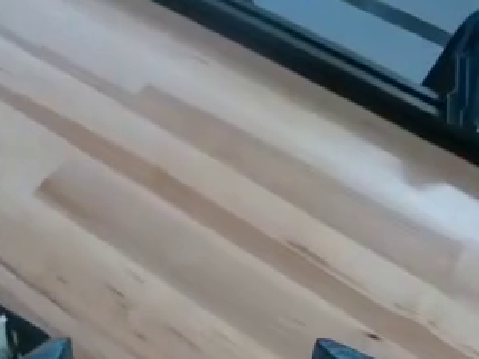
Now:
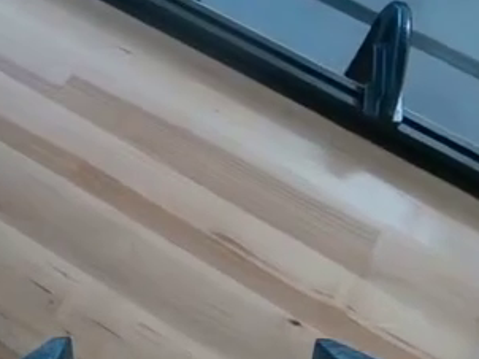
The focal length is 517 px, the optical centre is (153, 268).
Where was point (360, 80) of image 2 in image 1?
[441, 90]
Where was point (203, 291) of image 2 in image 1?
[278, 301]
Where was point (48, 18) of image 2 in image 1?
[124, 29]
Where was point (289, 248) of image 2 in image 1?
[367, 260]
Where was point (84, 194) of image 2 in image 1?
[158, 200]
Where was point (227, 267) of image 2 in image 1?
[302, 277]
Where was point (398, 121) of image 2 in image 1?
out of view
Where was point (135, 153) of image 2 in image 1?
[209, 161]
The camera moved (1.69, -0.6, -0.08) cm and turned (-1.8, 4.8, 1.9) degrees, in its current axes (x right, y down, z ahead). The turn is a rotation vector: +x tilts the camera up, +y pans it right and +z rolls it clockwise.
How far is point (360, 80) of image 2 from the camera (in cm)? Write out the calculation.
Same point in image 1: (441, 90)
Lens distortion: small
With the camera's turn undone = (441, 90) rotated by (1.8, -4.8, -1.9) degrees = (384, 71)
Parallax in x = 384 - 360 = 24 px
Pixels from centre = 384 - 153 = 231 px
Depth = (focal length × move right - pixels from centre × move ahead) / parallax = (517 × 1.69 - 231 × (-0.08)) / 24 = (873.73 - (-18.48)) / 24 = 892.21 / 24 = 37.2 cm
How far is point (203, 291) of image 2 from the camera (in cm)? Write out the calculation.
Same point in image 1: (278, 301)
Lens distortion: small
With the camera's turn undone = (278, 301) rotated by (1.8, -4.8, -1.9) degrees = (234, 281)
Parallax in x = 234 - 203 = 31 px
Pixels from centre = 234 - 153 = 81 px
Depth = (focal length × move right - pixels from centre × move ahead) / parallax = (517 × 1.69 - 81 × (-0.08)) / 31 = (873.73 - (-6.48)) / 31 = 880.21 / 31 = 28.4 cm
